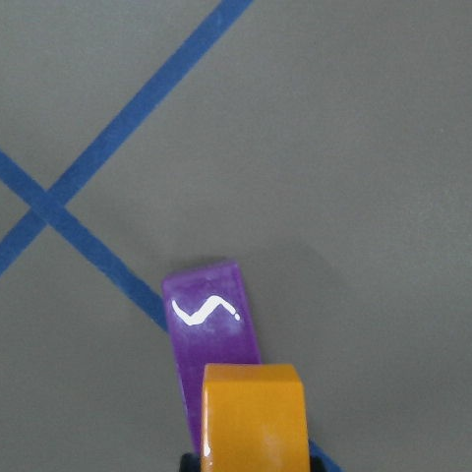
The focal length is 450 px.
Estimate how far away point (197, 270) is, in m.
0.177
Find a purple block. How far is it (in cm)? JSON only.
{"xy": [209, 324], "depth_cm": 17.3}
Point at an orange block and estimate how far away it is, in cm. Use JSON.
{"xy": [254, 403], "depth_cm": 13.8}
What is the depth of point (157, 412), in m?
0.202
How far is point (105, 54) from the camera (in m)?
0.195
